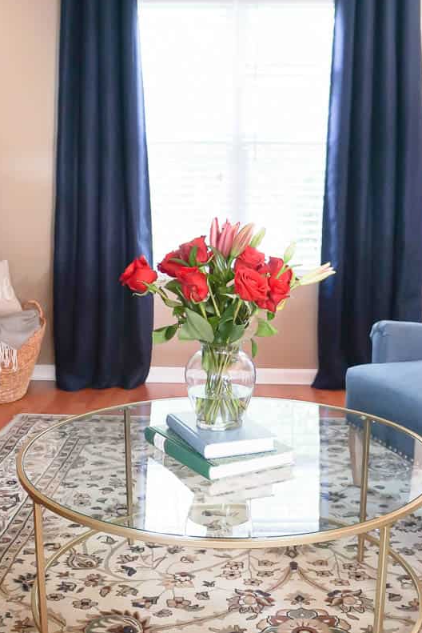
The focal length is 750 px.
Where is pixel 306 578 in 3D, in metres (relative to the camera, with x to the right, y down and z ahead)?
(0.27, 0.75, 2.12)

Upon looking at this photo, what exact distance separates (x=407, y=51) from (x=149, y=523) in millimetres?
3431

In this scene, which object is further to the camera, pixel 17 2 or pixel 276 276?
pixel 17 2

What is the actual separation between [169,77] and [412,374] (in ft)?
8.26

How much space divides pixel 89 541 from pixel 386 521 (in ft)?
3.78

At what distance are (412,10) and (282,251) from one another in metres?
1.46

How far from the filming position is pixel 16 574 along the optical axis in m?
2.12

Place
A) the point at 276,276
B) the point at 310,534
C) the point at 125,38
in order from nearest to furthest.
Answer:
1. the point at 310,534
2. the point at 276,276
3. the point at 125,38

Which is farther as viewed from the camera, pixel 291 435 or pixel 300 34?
pixel 300 34

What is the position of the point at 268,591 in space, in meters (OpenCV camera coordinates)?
(0.16, 0.76, 2.05)

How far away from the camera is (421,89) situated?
164 inches

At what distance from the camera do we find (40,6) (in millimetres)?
4328

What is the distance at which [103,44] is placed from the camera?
13.7 ft

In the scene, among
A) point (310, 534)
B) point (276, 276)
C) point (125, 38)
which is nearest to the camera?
point (310, 534)

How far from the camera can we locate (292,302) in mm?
4452

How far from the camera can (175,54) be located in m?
4.31

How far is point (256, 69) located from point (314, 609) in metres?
3.19

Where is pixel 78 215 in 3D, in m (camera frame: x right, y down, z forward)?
(-0.76, -0.58, 4.34)

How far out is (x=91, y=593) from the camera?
202 cm

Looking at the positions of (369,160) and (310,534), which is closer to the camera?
(310,534)

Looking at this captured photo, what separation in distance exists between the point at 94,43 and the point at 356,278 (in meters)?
1.94

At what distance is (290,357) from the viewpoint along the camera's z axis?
4.52 m

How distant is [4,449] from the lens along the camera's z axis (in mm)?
3217
